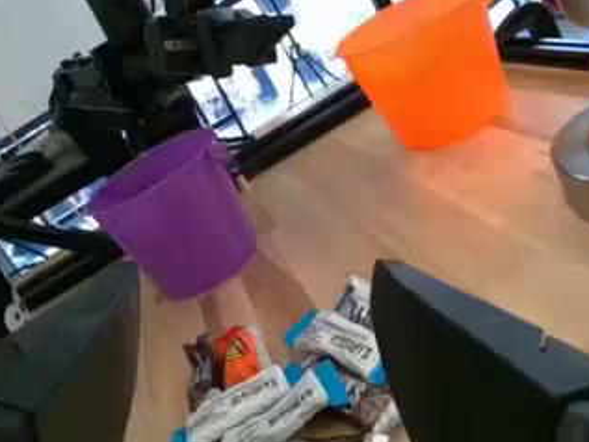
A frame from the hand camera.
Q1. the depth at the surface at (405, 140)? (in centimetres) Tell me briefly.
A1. 61.2 centimetres, roughly.

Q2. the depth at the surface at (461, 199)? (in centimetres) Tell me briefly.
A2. 49.4 centimetres, roughly.

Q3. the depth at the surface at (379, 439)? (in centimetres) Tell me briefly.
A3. 31.9 centimetres, roughly.

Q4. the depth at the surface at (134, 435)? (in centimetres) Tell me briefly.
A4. 42.8 centimetres, roughly.

